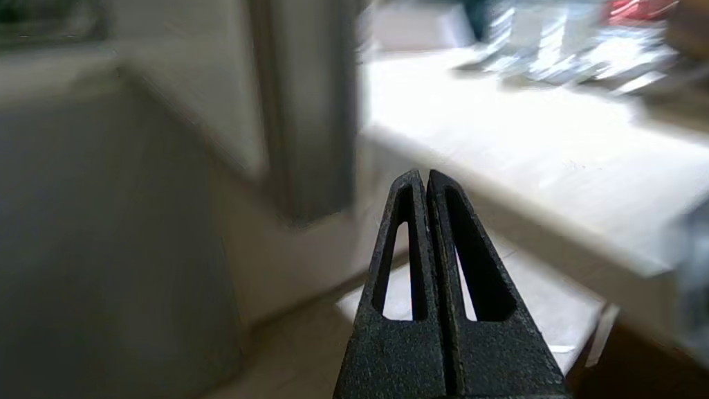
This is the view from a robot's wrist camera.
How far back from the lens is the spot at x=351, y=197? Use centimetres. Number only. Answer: 37.8
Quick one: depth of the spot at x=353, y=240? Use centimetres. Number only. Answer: 134.3
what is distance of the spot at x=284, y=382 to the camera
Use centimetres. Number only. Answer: 119.0
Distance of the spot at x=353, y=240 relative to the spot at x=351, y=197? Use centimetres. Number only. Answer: 97.2
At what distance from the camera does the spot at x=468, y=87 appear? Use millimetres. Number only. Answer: 526
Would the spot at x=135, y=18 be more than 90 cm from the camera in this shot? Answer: no
